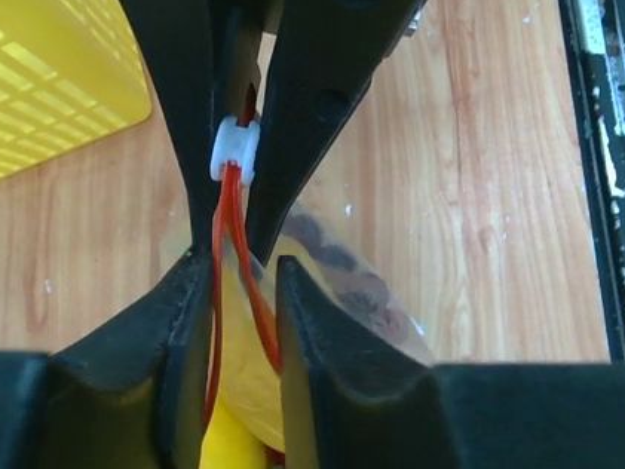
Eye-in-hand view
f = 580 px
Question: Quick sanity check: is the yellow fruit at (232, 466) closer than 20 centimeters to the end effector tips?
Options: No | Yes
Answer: Yes

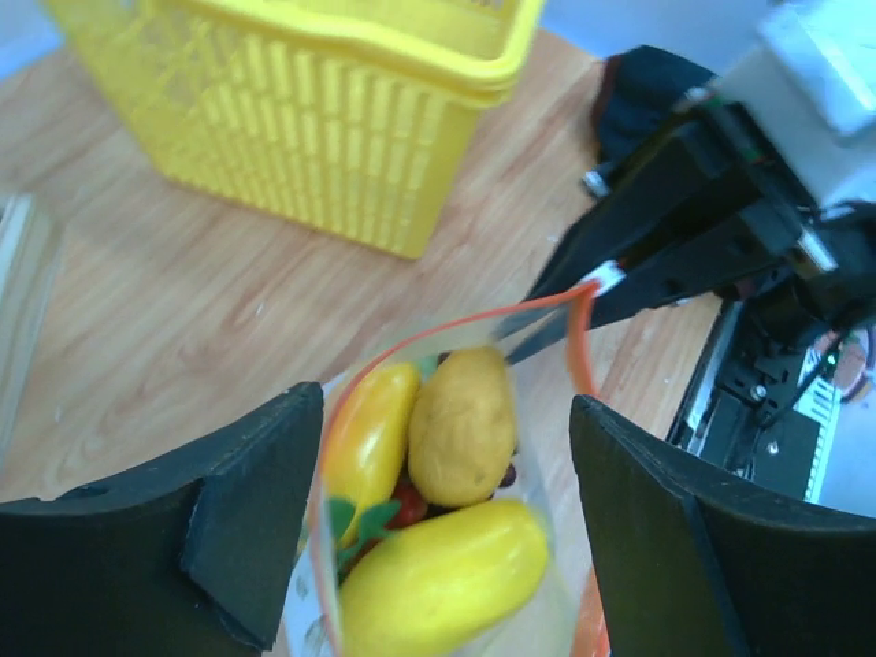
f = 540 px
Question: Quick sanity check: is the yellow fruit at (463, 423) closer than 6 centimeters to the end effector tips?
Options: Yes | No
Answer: No

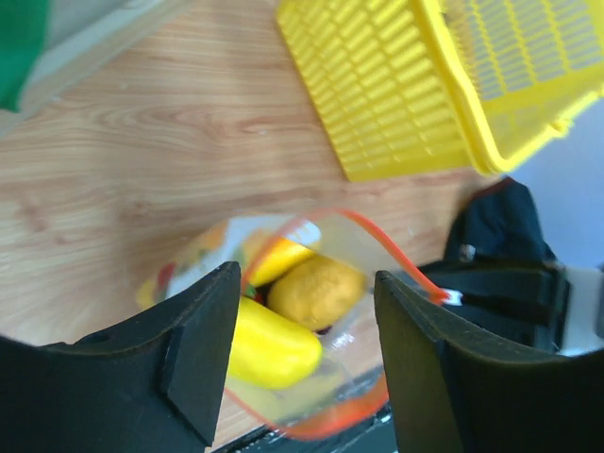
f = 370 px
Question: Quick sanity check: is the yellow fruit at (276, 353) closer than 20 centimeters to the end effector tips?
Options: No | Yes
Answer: Yes

